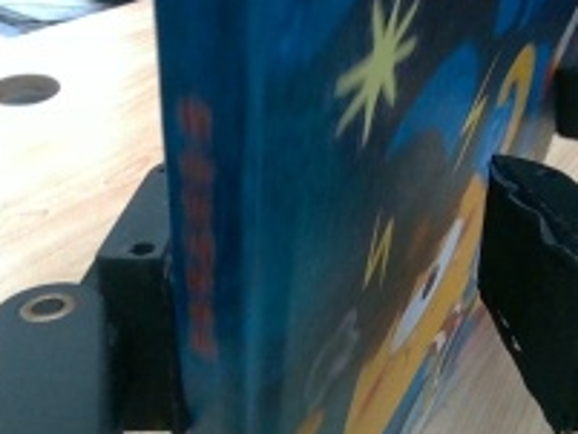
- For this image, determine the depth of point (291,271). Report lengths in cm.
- Around 7.0 centimeters.
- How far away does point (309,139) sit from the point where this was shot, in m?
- Depth: 0.063 meters.
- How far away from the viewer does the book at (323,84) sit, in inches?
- Somewhere near 2.4 inches.
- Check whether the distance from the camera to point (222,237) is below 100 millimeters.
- Yes.
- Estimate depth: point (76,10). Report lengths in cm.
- Close to 215.8 centimeters.
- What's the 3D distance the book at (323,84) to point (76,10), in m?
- That's roughly 2.328 meters.
